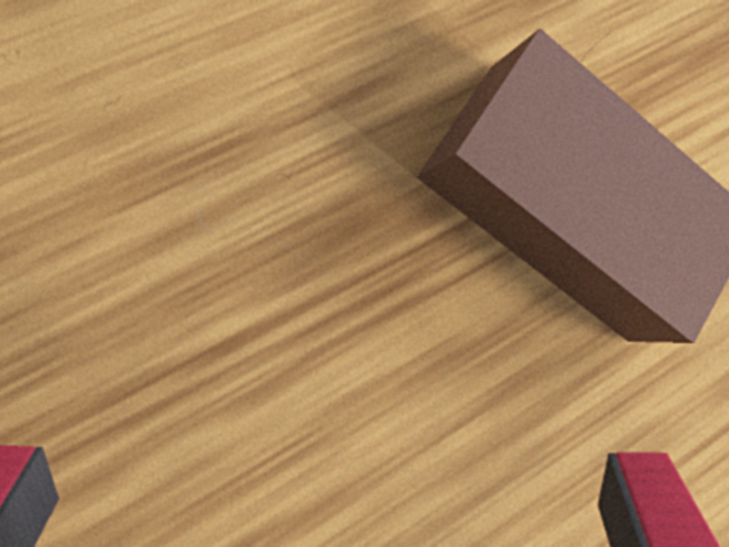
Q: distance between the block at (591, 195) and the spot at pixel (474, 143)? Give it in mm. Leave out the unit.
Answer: 31
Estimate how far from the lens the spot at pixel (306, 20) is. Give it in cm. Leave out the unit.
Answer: 18.1
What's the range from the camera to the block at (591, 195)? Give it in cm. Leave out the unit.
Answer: 16.9
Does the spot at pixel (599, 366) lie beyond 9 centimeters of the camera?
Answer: Yes
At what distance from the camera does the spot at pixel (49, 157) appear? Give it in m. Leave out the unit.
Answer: 0.163
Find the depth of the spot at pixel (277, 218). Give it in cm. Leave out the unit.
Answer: 17.6
